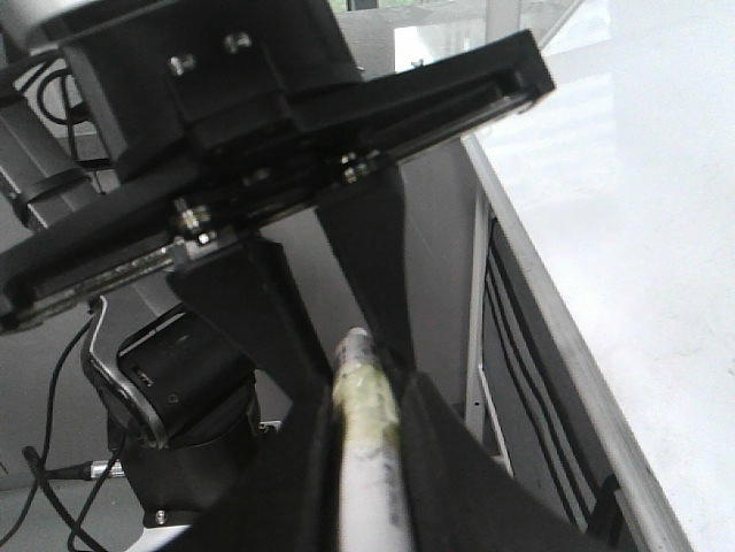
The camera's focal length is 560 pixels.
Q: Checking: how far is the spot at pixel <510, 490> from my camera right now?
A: 0.074 meters
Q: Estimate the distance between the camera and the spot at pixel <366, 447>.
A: 0.086 meters
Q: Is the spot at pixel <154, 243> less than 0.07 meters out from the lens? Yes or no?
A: no
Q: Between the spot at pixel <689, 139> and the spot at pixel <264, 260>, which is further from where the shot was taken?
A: the spot at pixel <689, 139>
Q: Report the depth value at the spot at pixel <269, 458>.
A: 0.082 meters
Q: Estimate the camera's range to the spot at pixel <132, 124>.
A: 0.125 meters
